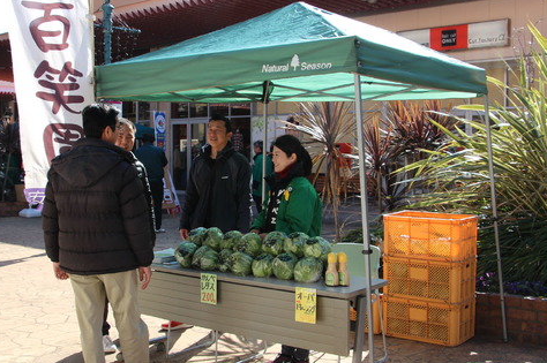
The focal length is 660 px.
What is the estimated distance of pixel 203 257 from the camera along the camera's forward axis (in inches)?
177

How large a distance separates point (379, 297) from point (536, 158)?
235 centimetres

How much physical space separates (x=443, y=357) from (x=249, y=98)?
10.5 feet

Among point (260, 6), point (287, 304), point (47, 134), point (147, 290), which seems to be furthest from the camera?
point (260, 6)

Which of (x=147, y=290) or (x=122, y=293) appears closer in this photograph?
(x=122, y=293)

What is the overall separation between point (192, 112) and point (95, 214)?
16.5m

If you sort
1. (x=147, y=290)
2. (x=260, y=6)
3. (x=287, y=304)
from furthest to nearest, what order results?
(x=260, y=6) > (x=147, y=290) > (x=287, y=304)

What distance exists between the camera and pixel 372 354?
4.00 metres

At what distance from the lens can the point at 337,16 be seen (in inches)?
192

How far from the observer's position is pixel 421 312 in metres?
5.49

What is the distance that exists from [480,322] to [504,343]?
0.30m

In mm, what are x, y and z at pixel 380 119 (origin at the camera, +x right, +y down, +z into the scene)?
(1617, -946, 10066)

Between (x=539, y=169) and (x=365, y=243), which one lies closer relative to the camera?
(x=365, y=243)

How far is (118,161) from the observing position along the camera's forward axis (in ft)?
13.1

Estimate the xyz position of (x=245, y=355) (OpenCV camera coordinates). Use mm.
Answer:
(-229, 1407, 5289)

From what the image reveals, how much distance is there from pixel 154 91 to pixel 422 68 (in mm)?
1933

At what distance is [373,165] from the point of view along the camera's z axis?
26.6ft

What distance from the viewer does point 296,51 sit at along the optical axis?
4.08 m

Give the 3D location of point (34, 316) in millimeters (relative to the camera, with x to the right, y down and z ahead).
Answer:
(-2349, 1325, 6338)

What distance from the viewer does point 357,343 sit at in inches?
161

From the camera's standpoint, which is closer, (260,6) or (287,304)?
(287,304)

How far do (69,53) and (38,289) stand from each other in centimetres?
302

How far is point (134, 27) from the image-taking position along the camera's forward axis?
58.4ft
